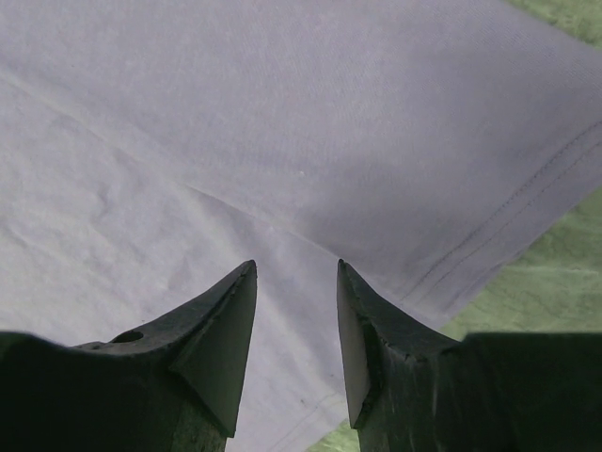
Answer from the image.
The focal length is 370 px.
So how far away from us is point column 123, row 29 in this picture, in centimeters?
15.3 centimeters
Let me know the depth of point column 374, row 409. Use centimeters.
6.4 centimeters
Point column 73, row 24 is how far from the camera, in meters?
0.155 meters
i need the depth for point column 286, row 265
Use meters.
0.196 meters
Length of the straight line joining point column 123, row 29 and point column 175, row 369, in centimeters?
14.9 centimeters
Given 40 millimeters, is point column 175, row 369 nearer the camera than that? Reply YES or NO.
NO
